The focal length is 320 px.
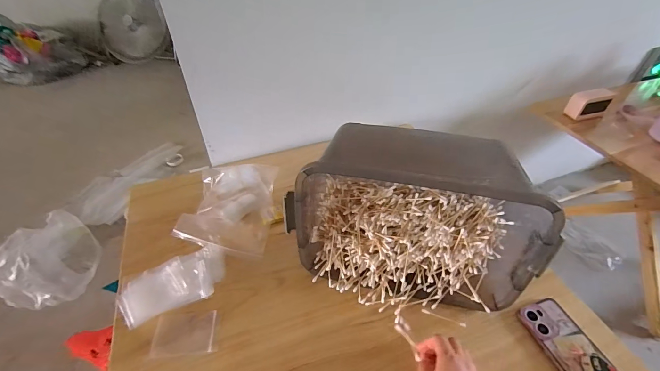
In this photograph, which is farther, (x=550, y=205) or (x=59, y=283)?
(x=59, y=283)

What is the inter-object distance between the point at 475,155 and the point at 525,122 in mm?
746

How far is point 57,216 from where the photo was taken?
1.16 m

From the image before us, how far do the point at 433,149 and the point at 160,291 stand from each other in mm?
521

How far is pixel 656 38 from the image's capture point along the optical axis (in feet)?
3.79

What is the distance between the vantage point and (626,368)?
0.48m

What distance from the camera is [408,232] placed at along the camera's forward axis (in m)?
0.56

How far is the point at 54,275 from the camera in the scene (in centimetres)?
100.1

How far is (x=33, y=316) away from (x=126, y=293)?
2.552 ft

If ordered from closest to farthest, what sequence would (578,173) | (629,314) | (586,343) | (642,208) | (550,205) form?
(550,205), (586,343), (642,208), (629,314), (578,173)

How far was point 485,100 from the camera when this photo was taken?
3.567 feet

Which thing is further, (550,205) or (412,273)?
(412,273)

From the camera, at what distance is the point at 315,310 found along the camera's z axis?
1.819ft

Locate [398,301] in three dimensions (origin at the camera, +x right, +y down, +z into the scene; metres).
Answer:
(0.118, 0.201, 0.547)

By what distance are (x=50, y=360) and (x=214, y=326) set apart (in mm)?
840

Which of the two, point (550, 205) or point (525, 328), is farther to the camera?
point (525, 328)

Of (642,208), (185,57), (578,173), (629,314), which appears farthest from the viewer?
(578,173)

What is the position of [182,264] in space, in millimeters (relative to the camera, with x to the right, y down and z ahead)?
(-272, 146, 582)

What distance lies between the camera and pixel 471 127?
1.09 metres

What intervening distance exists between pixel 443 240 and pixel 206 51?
2.001ft

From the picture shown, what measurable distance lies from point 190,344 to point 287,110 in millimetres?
571

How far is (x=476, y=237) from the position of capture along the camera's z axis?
541 millimetres

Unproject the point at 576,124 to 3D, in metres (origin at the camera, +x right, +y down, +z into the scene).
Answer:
(0.828, -0.204, 1.061)
